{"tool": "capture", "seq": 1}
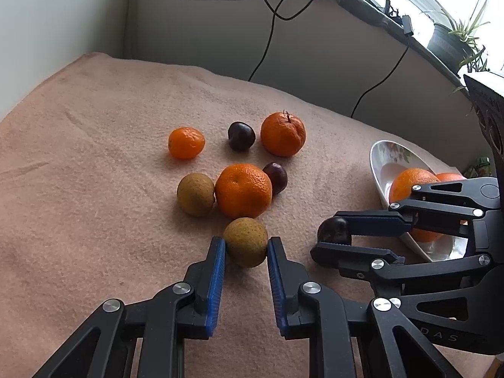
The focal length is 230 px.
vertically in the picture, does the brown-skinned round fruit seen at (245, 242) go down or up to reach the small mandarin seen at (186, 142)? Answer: up
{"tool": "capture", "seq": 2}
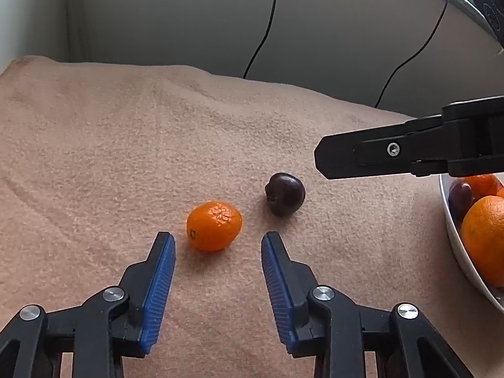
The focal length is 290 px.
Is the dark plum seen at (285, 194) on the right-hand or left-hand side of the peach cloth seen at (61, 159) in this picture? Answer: right
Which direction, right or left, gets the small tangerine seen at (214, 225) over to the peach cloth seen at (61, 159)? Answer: left
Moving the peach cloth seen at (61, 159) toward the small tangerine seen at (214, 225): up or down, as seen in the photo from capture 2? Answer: down
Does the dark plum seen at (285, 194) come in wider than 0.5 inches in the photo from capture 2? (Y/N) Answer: Y
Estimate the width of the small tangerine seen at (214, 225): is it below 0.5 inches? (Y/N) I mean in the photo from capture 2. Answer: N
